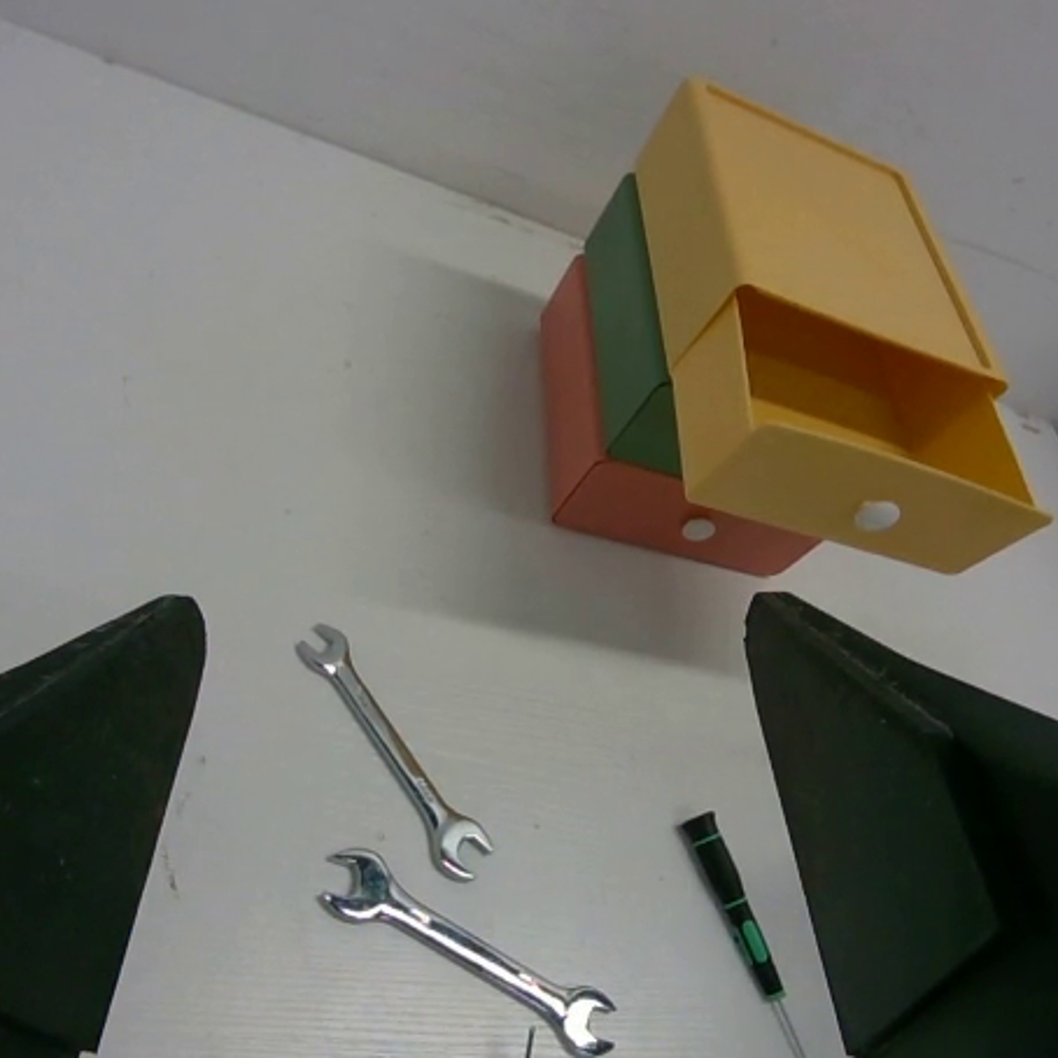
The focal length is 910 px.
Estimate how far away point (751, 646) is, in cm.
14.9
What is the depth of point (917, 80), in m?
0.72
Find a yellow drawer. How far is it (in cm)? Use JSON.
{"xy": [819, 450], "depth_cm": 41.0}
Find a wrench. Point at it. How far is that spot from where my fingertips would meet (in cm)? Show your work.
Where the fingertips would meet: at (470, 611), depth ≈ 14.9 cm
Wrench: at (378, 900), depth ≈ 41.4 cm
Ahead = object depth − fingertip depth = 41.4 − 14.9 = 26.5 cm
Right of the fingertips ≈ -5.3 cm
Down from the fingertips ≈ 16.1 cm
Total distance = √(ahead² + right² + down²) = √(26.5² + (-5.3)² + 16.1²) = 31.5 cm
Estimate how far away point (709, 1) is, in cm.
67.2
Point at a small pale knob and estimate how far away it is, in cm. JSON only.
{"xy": [877, 516], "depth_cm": 44.8}
